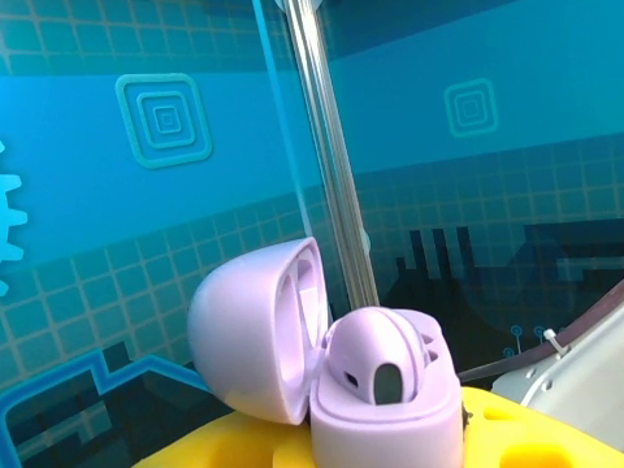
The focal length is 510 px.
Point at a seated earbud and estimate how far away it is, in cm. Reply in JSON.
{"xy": [375, 347], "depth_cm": 7.2}
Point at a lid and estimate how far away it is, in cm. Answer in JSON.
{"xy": [259, 308], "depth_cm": 7.2}
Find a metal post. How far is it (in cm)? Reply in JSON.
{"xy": [308, 44], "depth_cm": 82.3}
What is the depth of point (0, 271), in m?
0.490
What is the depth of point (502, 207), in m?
0.742
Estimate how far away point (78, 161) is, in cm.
55.6
